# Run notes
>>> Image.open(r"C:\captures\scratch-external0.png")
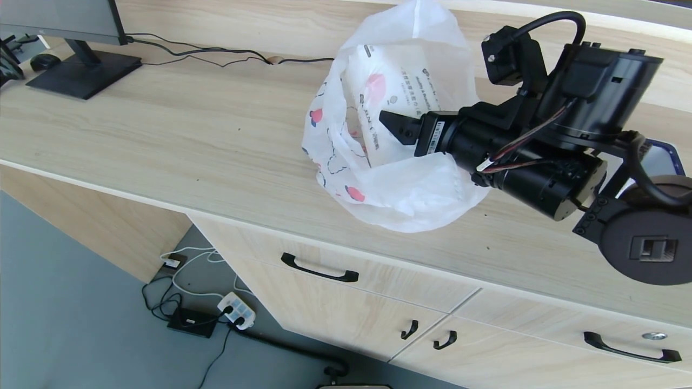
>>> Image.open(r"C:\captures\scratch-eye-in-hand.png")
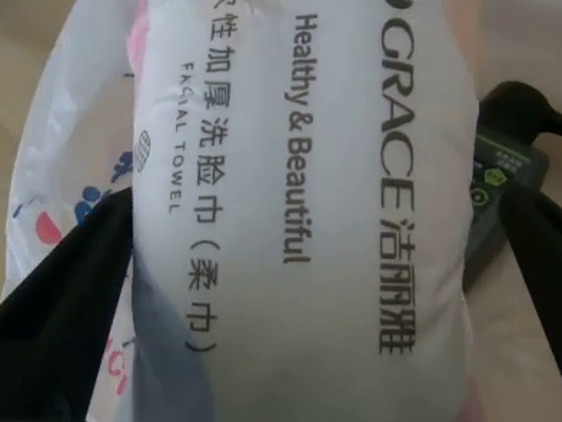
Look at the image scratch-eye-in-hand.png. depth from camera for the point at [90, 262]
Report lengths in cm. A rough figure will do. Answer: 9
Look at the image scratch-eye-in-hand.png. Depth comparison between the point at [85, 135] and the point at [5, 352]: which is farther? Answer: point at [85, 135]
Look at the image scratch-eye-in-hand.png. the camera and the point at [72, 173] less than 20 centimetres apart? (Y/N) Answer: Y
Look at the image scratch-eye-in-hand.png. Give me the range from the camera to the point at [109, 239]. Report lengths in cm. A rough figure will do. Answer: 10
